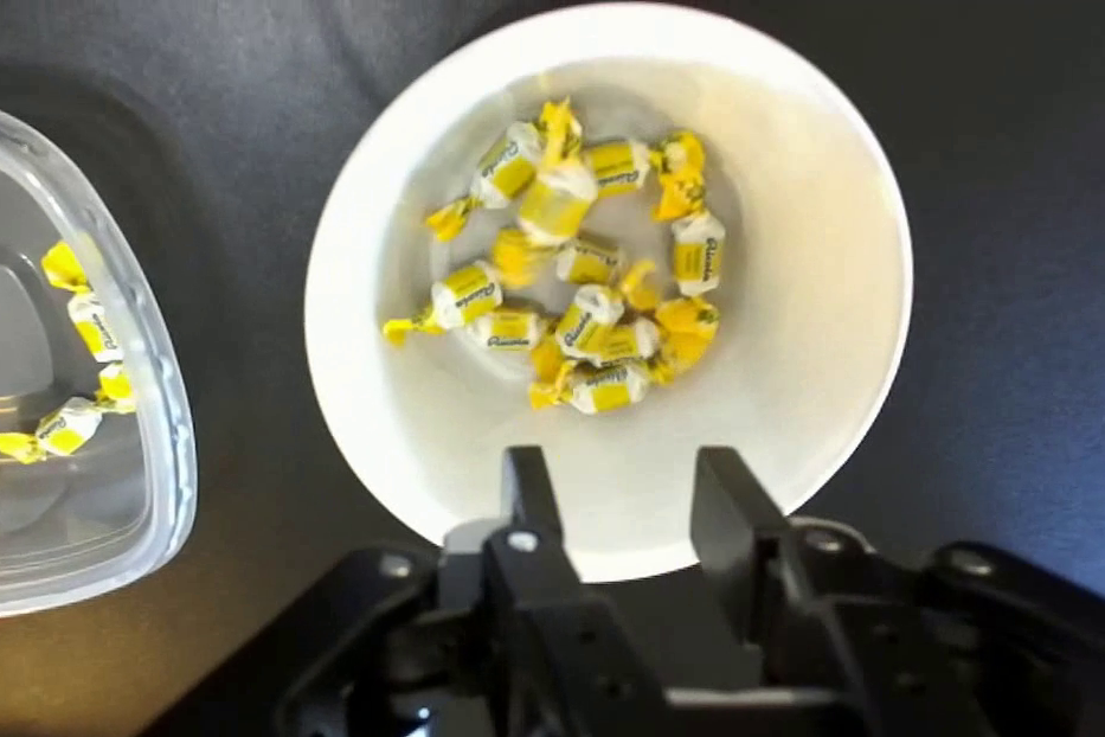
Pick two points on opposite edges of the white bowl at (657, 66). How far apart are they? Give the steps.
Real span ≈ 15.6 cm
Opposite edges: (323, 215), (898, 359)
Span in the image = √((898 - 323)² + (359 - 215)²) = 593 px
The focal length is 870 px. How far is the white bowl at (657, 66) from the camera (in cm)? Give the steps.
Distance = focal length × real span / span in the image = 870 × 15.6 / 593 = 22.9 cm
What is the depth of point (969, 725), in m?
0.082
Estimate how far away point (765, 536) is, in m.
0.134
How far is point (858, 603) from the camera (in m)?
0.104
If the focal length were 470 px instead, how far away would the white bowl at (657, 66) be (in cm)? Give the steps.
Distance = focal length × real span / span in the image = 470 × 15.6 / 593 = 12.4 cm
